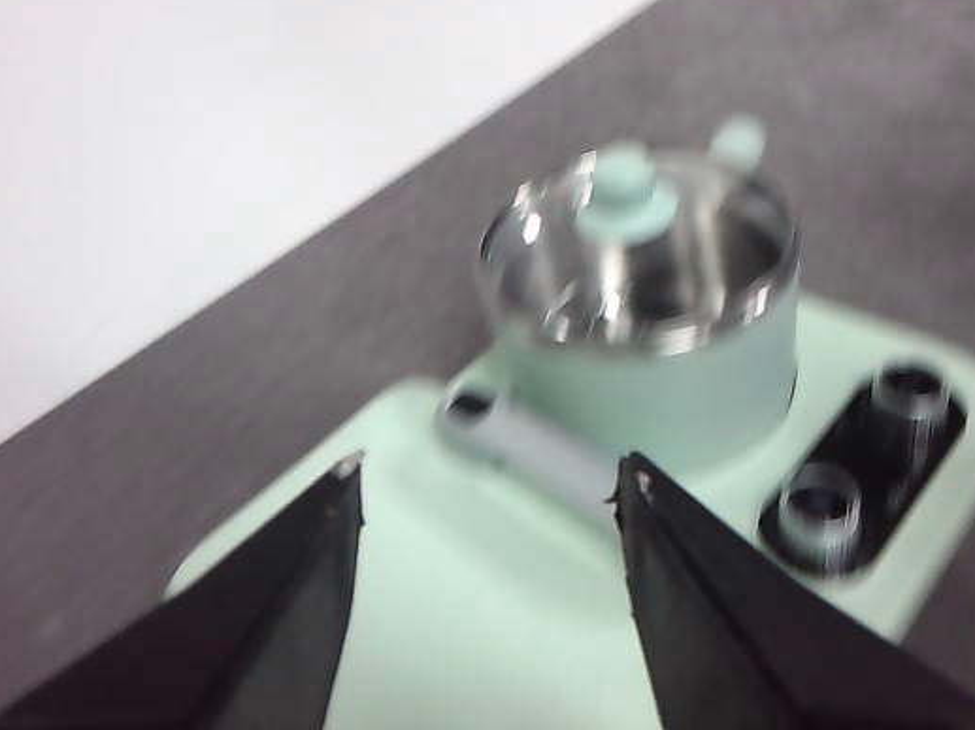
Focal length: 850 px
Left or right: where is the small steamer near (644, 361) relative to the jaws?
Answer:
Right
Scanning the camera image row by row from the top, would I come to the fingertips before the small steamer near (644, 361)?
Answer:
No
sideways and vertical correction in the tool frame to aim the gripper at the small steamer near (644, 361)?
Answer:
6.6 cm to the right, then 9.3 cm down
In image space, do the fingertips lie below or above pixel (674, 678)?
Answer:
Above
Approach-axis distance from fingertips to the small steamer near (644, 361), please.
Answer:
Approximately 23.0 cm
